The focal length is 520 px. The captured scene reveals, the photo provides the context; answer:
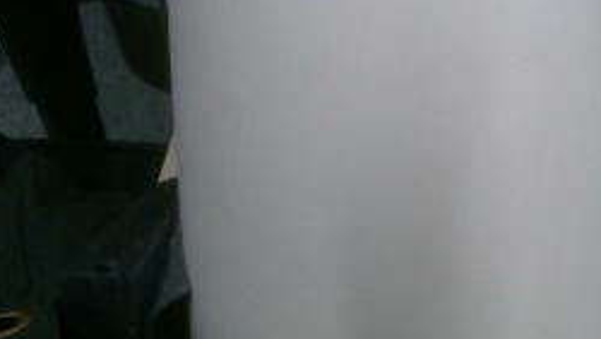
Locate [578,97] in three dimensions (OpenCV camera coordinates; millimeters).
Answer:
(33, -9, 59)

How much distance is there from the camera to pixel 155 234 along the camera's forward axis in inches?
2.98

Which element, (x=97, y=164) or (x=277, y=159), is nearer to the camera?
(x=277, y=159)

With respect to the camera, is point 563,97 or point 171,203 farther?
point 171,203

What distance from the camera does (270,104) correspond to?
0.061 metres

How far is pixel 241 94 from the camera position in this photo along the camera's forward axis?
0.063 m

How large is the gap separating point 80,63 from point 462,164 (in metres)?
0.438

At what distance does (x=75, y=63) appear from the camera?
1.429 feet

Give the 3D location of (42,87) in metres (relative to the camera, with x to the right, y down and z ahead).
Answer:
(-0.209, -0.067, 0.445)

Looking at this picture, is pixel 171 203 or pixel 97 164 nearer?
pixel 171 203

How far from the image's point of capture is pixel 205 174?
0.068 meters

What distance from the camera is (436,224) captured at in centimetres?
5.7

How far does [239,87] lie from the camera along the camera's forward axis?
0.064 meters

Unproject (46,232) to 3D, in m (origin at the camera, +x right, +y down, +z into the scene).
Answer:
(-0.146, 0.036, 0.315)

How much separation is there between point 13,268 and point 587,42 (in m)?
0.312

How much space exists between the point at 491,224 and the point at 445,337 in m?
0.014

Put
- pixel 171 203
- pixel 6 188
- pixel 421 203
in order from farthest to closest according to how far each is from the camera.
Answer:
1. pixel 6 188
2. pixel 171 203
3. pixel 421 203

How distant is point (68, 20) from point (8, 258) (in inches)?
7.53

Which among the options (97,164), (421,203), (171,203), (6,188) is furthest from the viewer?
(97,164)

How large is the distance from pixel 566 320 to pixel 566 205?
0.044 feet

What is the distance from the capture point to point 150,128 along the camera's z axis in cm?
105.9

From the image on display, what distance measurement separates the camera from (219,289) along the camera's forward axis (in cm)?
6.7

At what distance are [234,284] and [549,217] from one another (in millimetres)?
38
